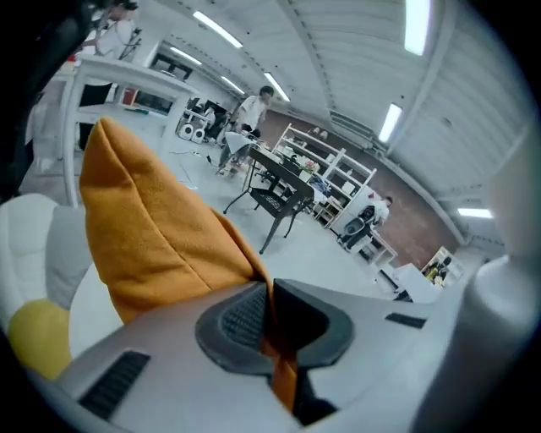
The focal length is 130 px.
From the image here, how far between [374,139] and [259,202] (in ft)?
12.25

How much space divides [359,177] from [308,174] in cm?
341.6

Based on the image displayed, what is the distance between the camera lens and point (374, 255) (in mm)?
2942

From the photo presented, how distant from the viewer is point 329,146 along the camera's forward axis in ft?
10.31

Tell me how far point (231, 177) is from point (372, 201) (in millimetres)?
3388

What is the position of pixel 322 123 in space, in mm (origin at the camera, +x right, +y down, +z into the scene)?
(1844, -3194, 3680)

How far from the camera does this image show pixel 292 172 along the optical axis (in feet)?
3.40

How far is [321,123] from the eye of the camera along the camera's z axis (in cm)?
369.4

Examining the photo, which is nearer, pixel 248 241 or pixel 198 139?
pixel 248 241

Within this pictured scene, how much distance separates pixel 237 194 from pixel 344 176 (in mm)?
3030

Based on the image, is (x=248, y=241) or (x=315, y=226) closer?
(x=248, y=241)

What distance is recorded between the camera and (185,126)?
101.77 inches

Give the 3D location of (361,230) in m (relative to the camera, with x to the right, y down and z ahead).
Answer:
(2.200, 0.346, 2.662)

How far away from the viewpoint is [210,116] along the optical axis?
3.48 meters

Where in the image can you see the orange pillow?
[153, 229]

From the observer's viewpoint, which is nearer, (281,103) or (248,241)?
(248,241)

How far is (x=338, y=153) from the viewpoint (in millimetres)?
3022

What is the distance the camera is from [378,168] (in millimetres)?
2988
